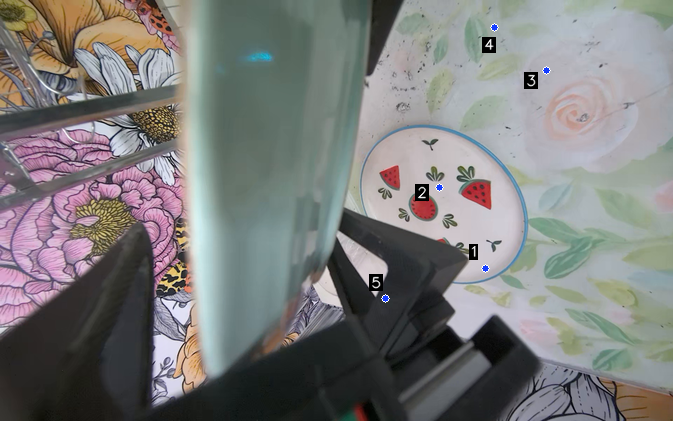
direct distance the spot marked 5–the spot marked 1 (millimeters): 259
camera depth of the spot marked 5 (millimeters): 89
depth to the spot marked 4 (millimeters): 212
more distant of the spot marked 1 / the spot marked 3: spot marked 1
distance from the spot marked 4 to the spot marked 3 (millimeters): 57
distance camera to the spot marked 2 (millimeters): 289
